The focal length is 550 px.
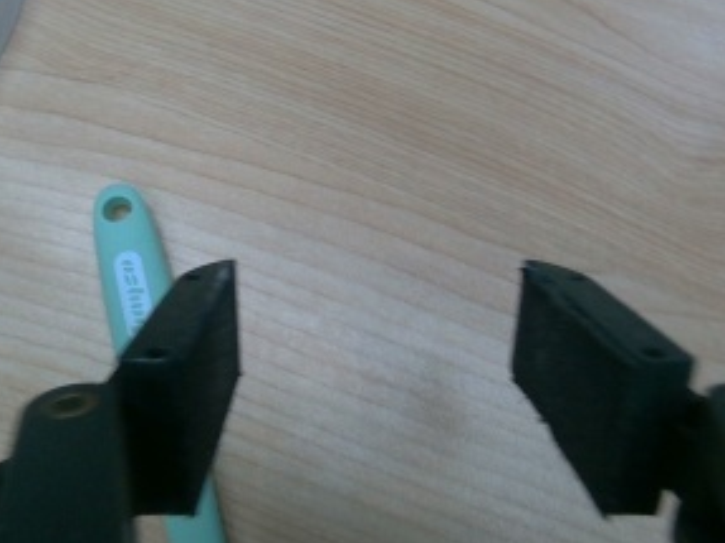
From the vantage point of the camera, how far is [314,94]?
0.170 meters

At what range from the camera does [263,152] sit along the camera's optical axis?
6.37 inches

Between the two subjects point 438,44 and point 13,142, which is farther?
point 438,44

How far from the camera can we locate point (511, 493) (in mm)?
136

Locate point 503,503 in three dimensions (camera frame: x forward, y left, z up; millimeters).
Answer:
(135, -34, -56)

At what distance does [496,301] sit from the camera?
0.153 meters

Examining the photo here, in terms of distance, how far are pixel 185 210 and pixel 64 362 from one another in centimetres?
5.1

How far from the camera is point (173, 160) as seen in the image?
159 mm

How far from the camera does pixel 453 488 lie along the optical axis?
135mm

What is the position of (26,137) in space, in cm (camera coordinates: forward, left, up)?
(15.7, 10.0, 4.0)

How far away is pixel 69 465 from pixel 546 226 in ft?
0.458

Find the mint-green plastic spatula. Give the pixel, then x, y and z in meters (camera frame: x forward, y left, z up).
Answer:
(137, 294), at (0.137, 0.057, -0.006)

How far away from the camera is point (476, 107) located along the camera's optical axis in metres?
0.173

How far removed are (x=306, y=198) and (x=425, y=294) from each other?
0.143 feet

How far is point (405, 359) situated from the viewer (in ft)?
0.476

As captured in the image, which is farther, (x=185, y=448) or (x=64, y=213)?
(x=64, y=213)

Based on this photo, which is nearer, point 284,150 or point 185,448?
point 185,448

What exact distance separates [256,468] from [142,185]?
8.5 cm
